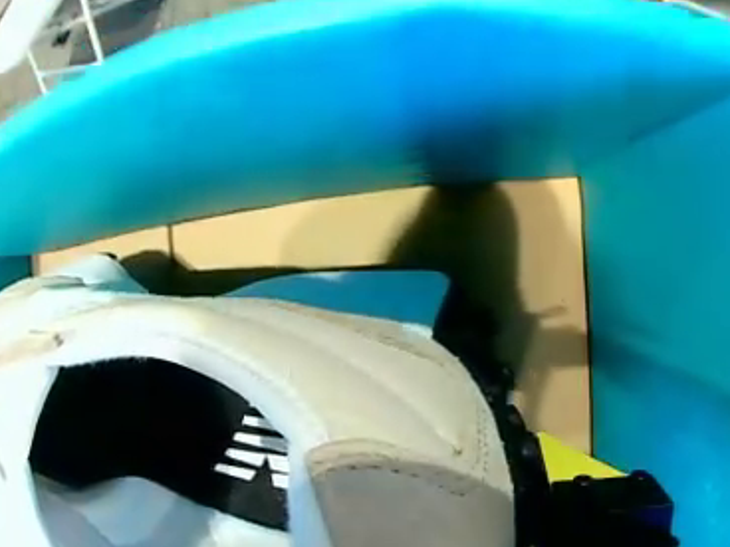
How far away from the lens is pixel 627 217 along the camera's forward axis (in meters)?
0.131

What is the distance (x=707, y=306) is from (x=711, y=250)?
0.017m

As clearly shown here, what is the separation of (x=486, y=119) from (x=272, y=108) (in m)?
0.055

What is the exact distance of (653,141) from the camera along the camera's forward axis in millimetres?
105

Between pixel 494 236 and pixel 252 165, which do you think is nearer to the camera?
pixel 252 165

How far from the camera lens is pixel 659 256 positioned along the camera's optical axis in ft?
0.364

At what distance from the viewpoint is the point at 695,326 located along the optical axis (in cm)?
9.2

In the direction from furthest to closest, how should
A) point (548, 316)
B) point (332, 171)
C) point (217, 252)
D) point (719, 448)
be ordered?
point (217, 252) → point (548, 316) → point (332, 171) → point (719, 448)

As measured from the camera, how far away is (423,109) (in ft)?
0.314

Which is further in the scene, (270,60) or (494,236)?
(494,236)

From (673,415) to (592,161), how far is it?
0.346 feet

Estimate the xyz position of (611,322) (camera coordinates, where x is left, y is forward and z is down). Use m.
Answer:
(-0.104, 0.154, 0.021)

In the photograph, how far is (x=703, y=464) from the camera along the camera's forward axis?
0.086 metres

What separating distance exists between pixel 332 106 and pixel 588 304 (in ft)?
0.512

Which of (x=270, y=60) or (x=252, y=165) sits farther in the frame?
(x=252, y=165)

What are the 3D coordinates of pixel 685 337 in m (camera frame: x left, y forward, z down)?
(-0.096, 0.098, 0.020)

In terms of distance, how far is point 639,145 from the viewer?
11.4 centimetres

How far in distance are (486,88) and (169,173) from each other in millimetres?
99

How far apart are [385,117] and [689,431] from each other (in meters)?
0.131

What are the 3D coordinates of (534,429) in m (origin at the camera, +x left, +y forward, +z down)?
(-0.081, 0.186, 0.079)

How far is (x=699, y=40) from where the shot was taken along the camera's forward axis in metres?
0.049

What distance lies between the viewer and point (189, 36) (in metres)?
0.059

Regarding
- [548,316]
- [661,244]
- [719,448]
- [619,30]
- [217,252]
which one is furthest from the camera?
[217,252]
